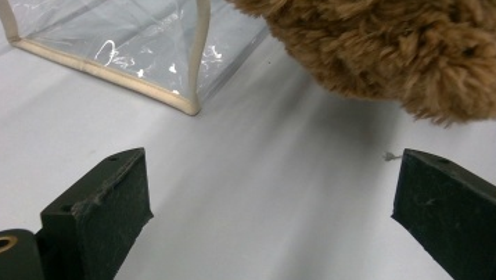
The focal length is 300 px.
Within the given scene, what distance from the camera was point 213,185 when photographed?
0.198 meters

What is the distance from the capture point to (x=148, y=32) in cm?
30.1

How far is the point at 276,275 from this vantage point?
164 millimetres

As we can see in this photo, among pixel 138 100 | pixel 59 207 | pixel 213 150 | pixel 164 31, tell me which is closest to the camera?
pixel 59 207

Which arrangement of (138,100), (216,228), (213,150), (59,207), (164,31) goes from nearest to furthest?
1. (59,207)
2. (216,228)
3. (213,150)
4. (138,100)
5. (164,31)

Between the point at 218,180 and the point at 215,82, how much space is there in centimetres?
9.7

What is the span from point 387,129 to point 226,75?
13.9 centimetres

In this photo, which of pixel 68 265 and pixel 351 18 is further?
pixel 351 18

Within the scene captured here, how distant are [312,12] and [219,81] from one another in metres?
0.135

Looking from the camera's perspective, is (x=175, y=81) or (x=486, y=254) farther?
(x=175, y=81)

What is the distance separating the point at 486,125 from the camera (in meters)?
0.235

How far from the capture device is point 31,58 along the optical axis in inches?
10.73

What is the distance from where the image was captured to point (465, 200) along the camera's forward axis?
7.2cm

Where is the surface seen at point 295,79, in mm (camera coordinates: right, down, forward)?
(41, -53, 263)

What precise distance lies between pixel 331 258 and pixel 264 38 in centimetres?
21.6

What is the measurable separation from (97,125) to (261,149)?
0.409ft

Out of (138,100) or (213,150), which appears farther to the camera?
(138,100)

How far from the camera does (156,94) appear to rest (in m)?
0.242

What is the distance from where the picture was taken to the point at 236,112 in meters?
0.238

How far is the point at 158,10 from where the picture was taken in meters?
0.327

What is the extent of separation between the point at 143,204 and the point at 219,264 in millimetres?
90

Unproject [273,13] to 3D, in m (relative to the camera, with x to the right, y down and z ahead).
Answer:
(0.012, -0.061, 0.145)

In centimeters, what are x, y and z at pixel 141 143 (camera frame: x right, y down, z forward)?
(-7.7, 0.2, 21.7)
